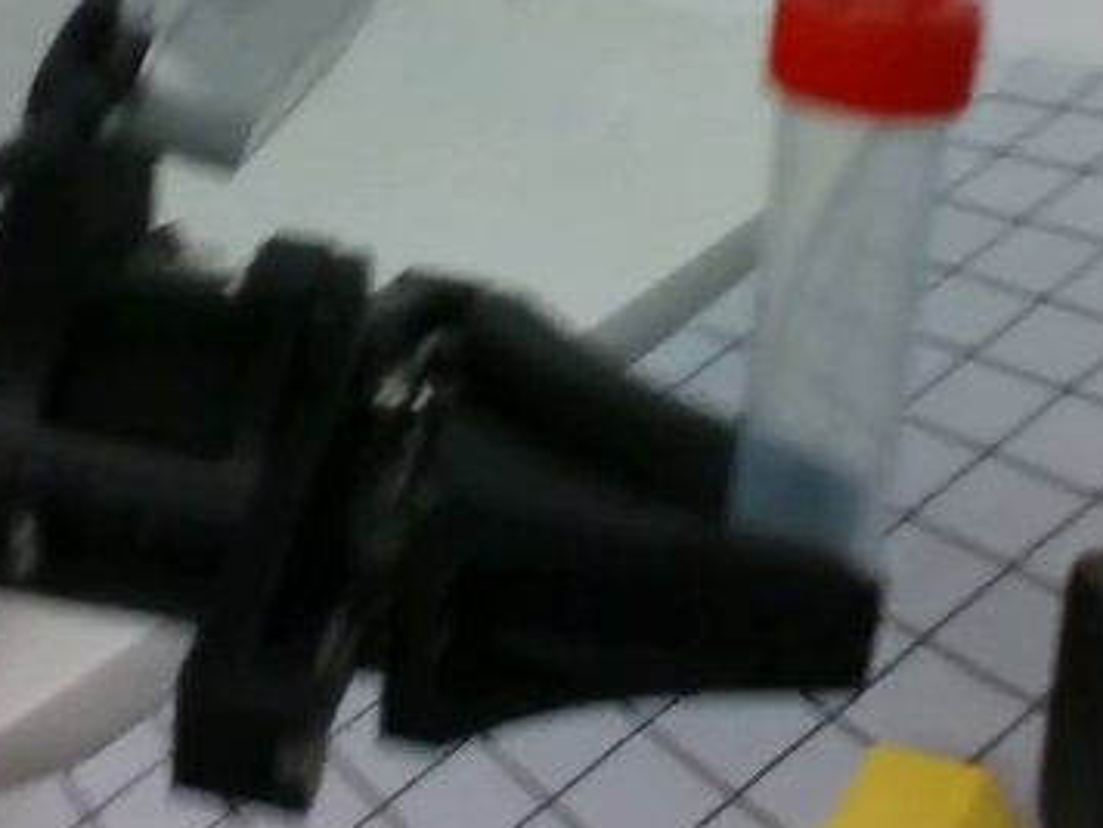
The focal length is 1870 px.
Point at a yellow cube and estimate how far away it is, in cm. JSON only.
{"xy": [921, 817], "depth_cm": 47.6}
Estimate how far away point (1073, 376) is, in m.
0.652
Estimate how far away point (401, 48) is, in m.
1.237
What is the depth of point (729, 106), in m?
0.960
